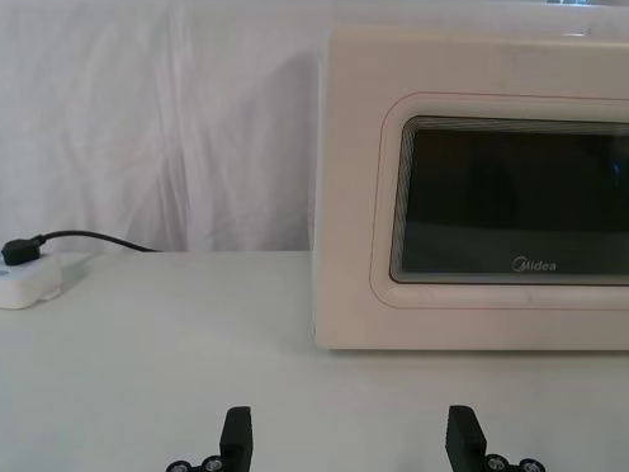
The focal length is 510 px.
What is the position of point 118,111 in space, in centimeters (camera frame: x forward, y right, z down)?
(62.7, -24.2, -15.4)

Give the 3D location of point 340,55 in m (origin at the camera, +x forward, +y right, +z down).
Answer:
(0.318, 0.016, -0.113)

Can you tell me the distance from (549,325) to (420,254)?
126 mm

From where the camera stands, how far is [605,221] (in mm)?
374

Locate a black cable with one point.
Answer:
(84, 234)

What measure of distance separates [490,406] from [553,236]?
0.135 metres

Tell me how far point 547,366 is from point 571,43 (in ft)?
0.794

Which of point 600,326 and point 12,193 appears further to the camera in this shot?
point 12,193

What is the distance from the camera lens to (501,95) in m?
0.331

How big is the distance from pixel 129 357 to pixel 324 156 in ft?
0.752

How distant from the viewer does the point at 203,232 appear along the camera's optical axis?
0.685m

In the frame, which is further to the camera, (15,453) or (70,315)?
(70,315)

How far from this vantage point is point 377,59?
319 millimetres

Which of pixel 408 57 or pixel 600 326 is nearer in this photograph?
pixel 408 57

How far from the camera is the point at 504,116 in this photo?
13.24 inches

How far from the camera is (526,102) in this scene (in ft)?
1.093

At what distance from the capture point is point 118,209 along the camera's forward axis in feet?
2.181

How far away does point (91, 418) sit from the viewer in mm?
339
